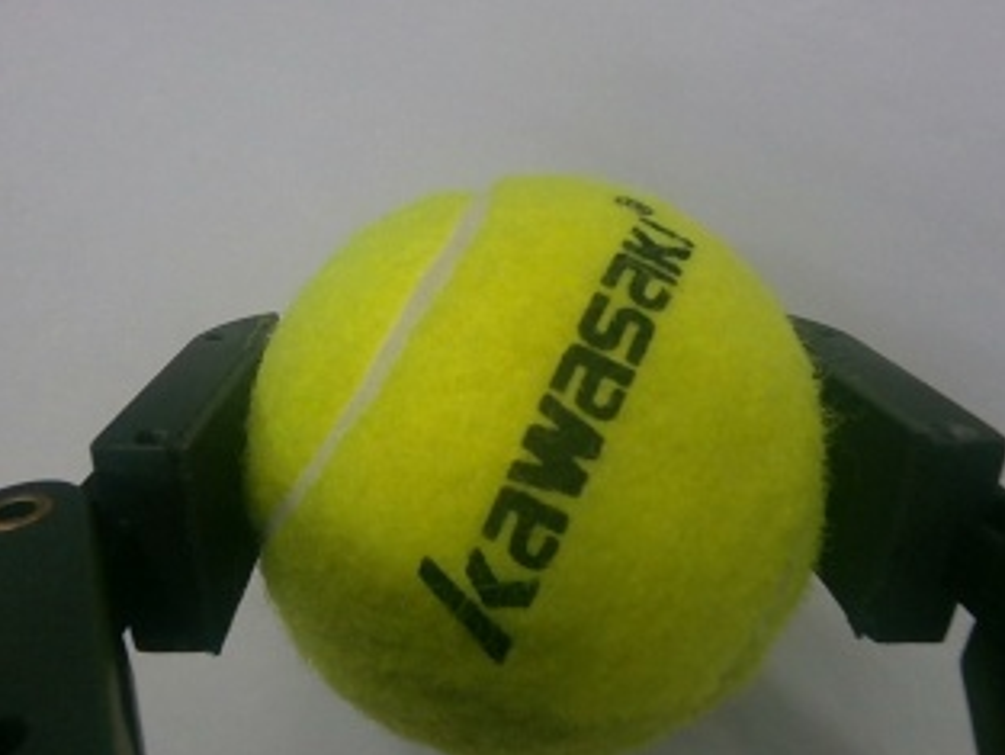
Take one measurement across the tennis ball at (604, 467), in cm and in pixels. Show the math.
Actual span: about 6.2 cm
Endpoints: (248, 467), (820, 467)
Span in the image = 820 - 248 = 572 px
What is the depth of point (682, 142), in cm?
17.6
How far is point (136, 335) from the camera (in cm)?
19.0
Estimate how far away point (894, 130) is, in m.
0.16
